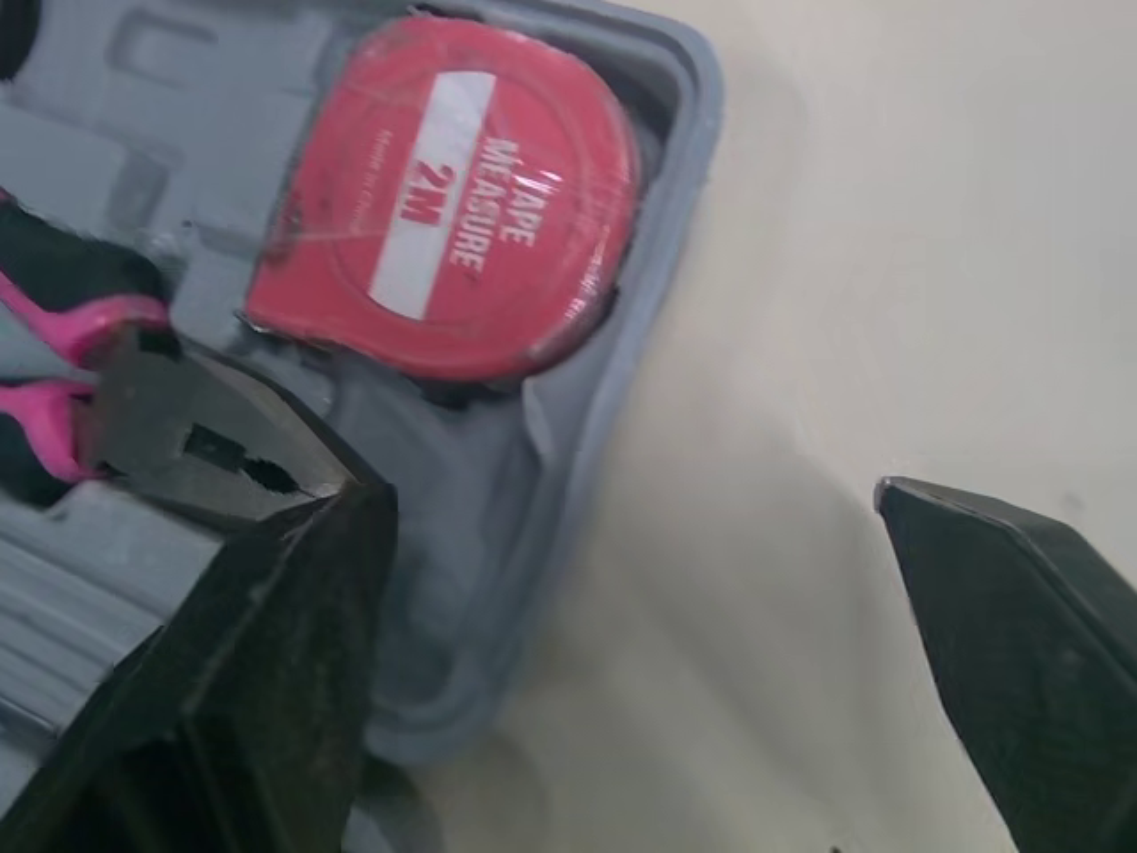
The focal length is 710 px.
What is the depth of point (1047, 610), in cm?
6.4
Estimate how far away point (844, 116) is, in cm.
12.6
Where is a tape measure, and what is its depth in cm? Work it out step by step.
Location: (448, 244)
Edge pixels: (406, 372), (515, 35)
Apparent span = √((515 − 406)² + (372 − 35)²) = 354 px
Physical span ≈ 5.6 cm
Depth = focal length × physical span / apparent span = 710 × 5.6 / 354 = 11.2 cm
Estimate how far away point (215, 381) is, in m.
0.119
